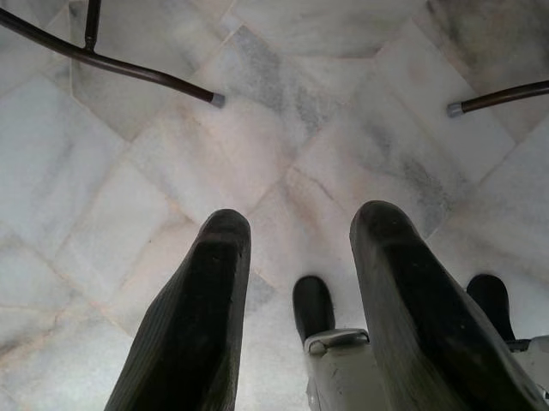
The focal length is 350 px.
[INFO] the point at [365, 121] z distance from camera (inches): 26.6
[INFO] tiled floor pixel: [343, 128]
